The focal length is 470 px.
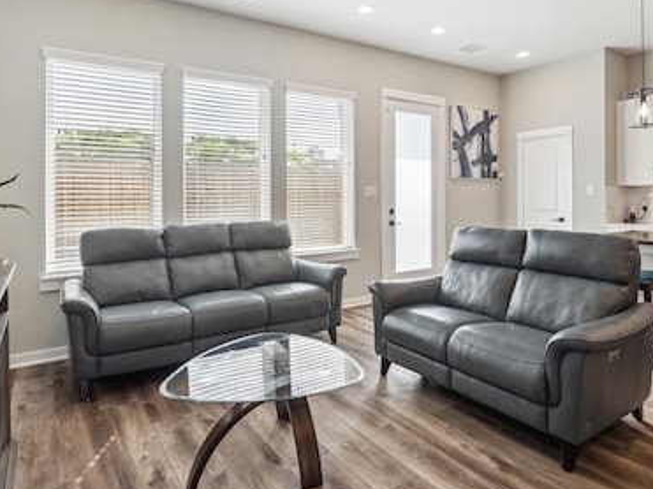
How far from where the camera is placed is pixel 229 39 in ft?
14.4

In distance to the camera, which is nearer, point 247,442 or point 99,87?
point 247,442

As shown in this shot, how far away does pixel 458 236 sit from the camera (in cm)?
354

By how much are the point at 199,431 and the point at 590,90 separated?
5595 mm

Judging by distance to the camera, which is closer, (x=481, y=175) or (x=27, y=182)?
(x=27, y=182)

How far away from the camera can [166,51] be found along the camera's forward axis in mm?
4094

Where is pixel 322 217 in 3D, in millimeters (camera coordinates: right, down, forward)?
(-24, -312, 5103)

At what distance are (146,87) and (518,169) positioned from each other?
4.82 metres

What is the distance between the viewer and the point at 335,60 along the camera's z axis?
5.03 metres

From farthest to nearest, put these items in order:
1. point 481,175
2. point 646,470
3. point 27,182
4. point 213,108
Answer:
point 481,175 > point 213,108 > point 27,182 > point 646,470

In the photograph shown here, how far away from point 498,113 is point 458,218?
171 centimetres

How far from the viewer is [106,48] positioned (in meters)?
3.85

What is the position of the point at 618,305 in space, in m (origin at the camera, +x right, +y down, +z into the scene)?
(1.61, 0.33, 2.55)

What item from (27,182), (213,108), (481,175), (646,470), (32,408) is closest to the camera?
(646,470)

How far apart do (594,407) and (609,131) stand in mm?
4404

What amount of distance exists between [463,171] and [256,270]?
3.36 m

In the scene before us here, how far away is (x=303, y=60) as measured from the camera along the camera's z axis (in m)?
4.82

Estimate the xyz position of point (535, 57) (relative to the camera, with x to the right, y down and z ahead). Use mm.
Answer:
(2635, -2360, 5652)

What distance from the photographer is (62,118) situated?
376 cm

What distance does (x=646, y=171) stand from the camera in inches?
208

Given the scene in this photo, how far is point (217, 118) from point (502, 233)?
2754 millimetres

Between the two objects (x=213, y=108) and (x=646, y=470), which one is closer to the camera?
(x=646, y=470)

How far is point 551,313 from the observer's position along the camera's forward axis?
9.05ft
